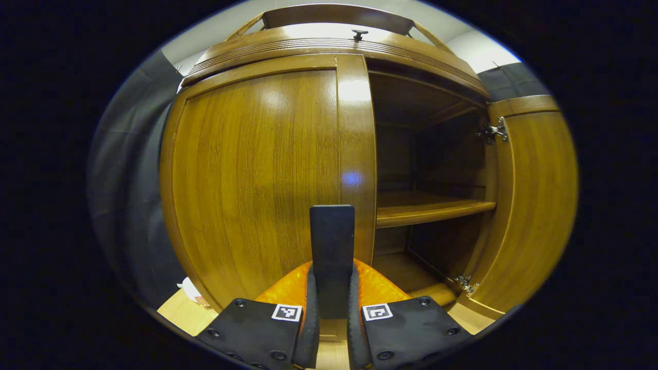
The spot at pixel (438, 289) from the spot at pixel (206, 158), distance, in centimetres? approx 57.1 centimetres
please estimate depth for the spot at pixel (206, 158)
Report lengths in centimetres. Estimated at 14.7 centimetres.
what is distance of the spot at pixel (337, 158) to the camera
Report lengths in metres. Approximately 0.151 metres.
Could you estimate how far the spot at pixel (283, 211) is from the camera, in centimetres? 15.6 centimetres from the camera.
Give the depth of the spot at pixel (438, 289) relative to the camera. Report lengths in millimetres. Approximately 284 millimetres.
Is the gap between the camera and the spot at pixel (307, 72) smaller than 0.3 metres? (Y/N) Y
